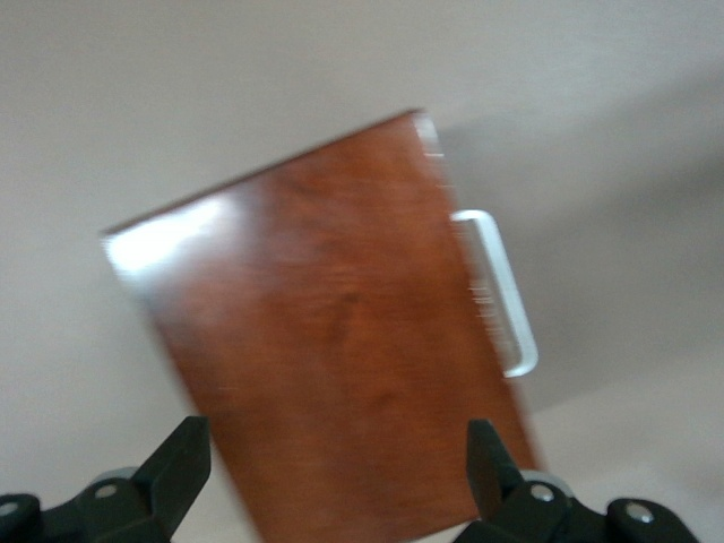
est. distance point (306, 198) to point (613, 287) (millimetres) = 447
distance from camera to point (619, 448) (millimetres) = 611
point (127, 453) distance from lens (millimetres) = 596
point (385, 166) observed depth (millimetres) = 330
